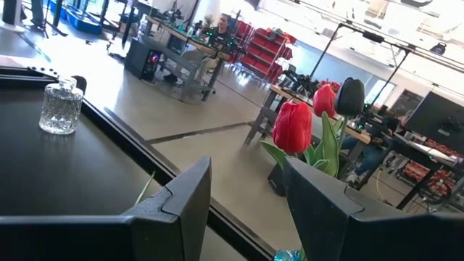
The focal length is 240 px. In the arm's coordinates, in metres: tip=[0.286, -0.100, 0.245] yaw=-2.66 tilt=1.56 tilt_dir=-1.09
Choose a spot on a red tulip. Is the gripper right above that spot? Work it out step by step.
Red tulip: at (293, 126)
Spot straight below the gripper: below the image
Gap right in the image ~ 0.040 m
Gap up in the image ~ 0.084 m
Image right, in the arm's axes = (cos(yaw), sin(yaw)) = (cos(-2.66), sin(-2.66)) = (-0.886, -0.463)
Image up, in the arm's axes = (-sin(yaw), cos(yaw)) = (0.463, -0.886)
Move = gap right * image right + gap up * image up = 0.040 * (-0.886, -0.463) + 0.084 * (0.463, -0.886) = (0.003, -0.093) m
Goal = tip + move = (0.286, -0.100) + (0.003, -0.093) = (0.289, -0.193) m
Distance to move = sqrt(0.003**2 + (-0.093)**2) = 0.093 m
Lined up (within 0.02 m)? 0.093 >= 0.02, so no
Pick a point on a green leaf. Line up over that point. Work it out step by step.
Green leaf: at (278, 155)
Spot straight below the gripper: below the image
Gap right in the image ~ 0.046 m
Gap up in the image ~ 0.095 m
Image right, in the arm's axes = (cos(yaw), sin(yaw)) = (cos(-2.66), sin(-2.66)) = (-0.886, -0.463)
Image up, in the arm's axes = (-sin(yaw), cos(yaw)) = (0.463, -0.886)
Move = gap right * image right + gap up * image up = 0.046 * (-0.886, -0.463) + 0.095 * (0.463, -0.886) = (0.003, -0.105) m
Goal = tip + move = (0.286, -0.100) + (0.003, -0.105) = (0.289, -0.205) m
Distance to move = sqrt(0.003**2 + (-0.105)**2) = 0.105 m
Lined up to begin with (within 0.02 m)? 0.105 >= 0.02, so no
